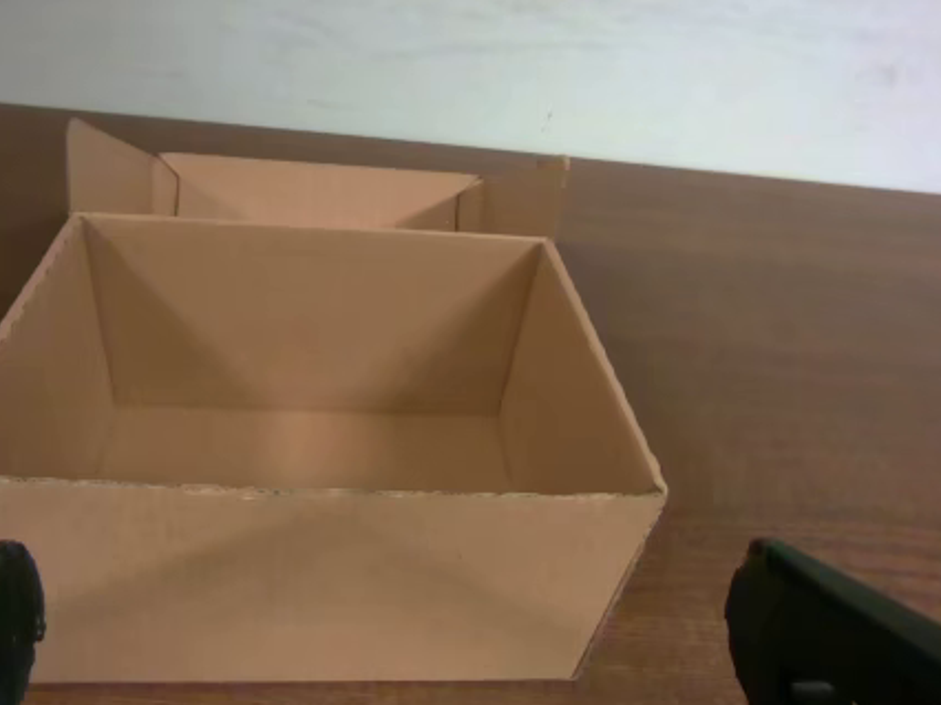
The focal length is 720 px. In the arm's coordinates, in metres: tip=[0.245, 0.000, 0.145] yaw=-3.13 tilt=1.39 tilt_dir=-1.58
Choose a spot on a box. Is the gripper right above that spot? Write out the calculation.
Box: pixel (290, 432)
Where the gripper would land: below the image
Offset right in the image ~ -0.032 m
Offset up in the image ~ 0.178 m
Image right, in the arm's axes = (cos(yaw), sin(yaw)) = (cos(-3.13), sin(-3.13)) = (-1.000, -0.012)
Image up, in the arm's axes = (-sin(yaw), cos(yaw)) = (0.012, -1.000)
Move = offset right * image right + offset up * image up = -0.032 * (-1.000, -0.012) + 0.178 * (0.012, -1.000) = (0.034, -0.178) m
Goal = tip + move = (0.245, 0.000) + (0.034, -0.178) = (0.279, -0.178) m
Length of the move = sqrt(0.034**2 + (-0.178)**2) = 0.181 m
Lined up (within 0.02 m)? 0.181 >= 0.02, so no
